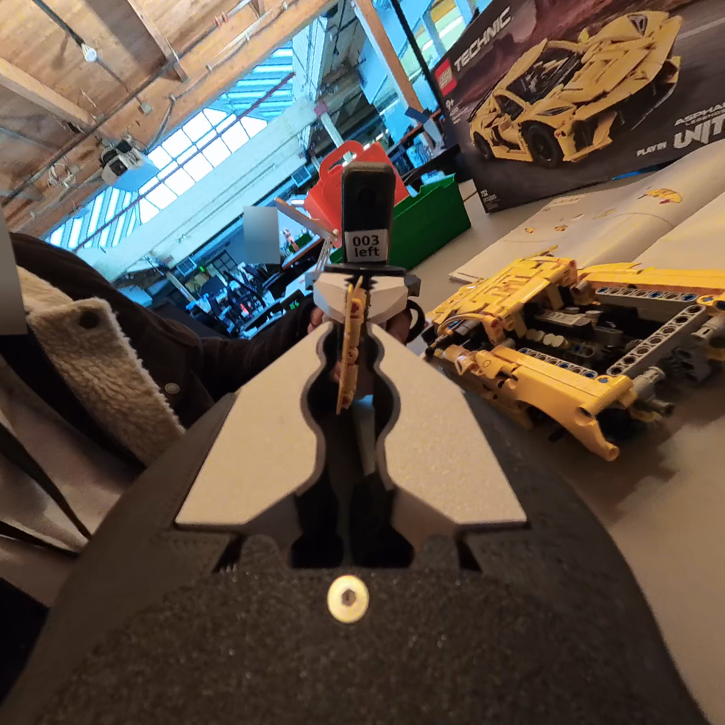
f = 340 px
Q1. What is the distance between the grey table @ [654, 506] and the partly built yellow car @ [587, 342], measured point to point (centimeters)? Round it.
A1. Somewhere around 10 centimeters.

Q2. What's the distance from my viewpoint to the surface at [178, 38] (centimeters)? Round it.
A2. Close to 378 centimeters.

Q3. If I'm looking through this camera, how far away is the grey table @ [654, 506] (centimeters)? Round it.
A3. The camera is 16 centimeters from the grey table @ [654, 506].

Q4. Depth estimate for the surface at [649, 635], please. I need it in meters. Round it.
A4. Its depth is about 0.05 meters.

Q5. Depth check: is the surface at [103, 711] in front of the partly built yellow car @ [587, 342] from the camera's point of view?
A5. yep

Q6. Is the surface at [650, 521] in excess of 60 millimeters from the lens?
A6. yep

